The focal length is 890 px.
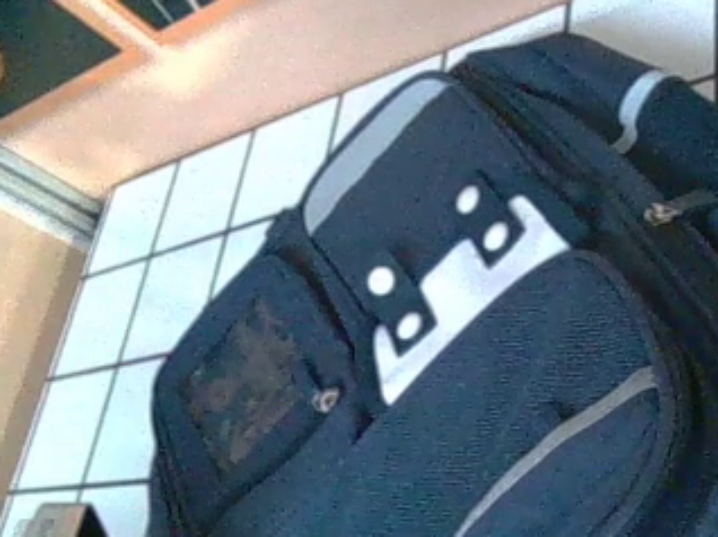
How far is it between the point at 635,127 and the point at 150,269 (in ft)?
1.574

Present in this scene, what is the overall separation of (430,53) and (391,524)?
39.1 cm

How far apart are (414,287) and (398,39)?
26.4 cm

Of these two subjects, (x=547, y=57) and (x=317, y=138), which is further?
(x=317, y=138)

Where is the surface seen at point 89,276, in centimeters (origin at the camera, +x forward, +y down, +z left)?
(84.8, 0.9, 24.1)

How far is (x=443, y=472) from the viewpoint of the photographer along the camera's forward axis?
0.342 meters

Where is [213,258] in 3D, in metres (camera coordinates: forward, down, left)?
(0.718, -0.007, 0.111)

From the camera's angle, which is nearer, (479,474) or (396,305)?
(479,474)

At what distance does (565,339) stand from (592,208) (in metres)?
0.076

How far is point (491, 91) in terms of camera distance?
0.469 meters

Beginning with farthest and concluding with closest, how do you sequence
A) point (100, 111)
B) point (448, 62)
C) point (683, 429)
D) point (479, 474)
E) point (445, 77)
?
point (100, 111), point (448, 62), point (445, 77), point (479, 474), point (683, 429)

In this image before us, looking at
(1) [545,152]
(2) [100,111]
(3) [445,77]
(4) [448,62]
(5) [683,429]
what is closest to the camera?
(5) [683,429]

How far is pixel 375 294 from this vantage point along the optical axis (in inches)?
17.84

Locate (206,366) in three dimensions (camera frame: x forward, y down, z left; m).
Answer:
(0.534, 0.058, 0.087)

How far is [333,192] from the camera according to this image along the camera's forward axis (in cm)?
51.4

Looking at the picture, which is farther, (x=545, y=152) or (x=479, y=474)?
(x=545, y=152)

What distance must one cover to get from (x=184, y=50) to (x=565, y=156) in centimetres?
38.6

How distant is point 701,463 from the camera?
0.264 metres

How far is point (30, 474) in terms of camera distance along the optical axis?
0.758 meters

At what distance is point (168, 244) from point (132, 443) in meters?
0.178

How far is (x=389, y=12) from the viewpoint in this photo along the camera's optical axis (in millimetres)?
619

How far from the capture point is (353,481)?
14.78 inches

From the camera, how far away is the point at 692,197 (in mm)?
362
